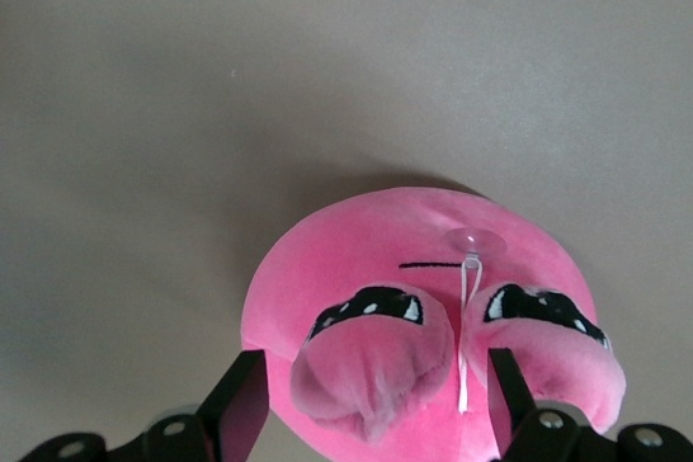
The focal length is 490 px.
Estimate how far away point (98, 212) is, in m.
0.31
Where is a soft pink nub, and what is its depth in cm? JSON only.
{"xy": [371, 371], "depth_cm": 14.1}
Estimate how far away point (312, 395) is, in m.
0.15
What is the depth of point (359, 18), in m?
0.29
